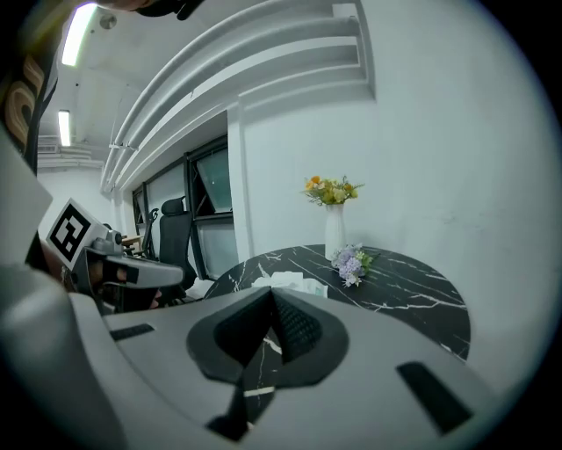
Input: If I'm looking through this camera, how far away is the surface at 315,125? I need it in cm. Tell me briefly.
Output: Roughly 69.8 cm from the viewpoint.
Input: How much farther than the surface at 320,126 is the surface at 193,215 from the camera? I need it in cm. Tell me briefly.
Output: Estimated 84.2 cm.
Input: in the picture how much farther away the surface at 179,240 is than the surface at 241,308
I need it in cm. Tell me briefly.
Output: My estimate is 95.1 cm.
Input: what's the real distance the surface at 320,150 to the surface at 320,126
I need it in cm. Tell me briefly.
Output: The distance is about 16.9 cm.
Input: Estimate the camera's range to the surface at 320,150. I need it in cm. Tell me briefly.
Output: Its depth is about 71.9 cm.
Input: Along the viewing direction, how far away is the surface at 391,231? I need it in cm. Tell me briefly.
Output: Its depth is about 63.2 cm.
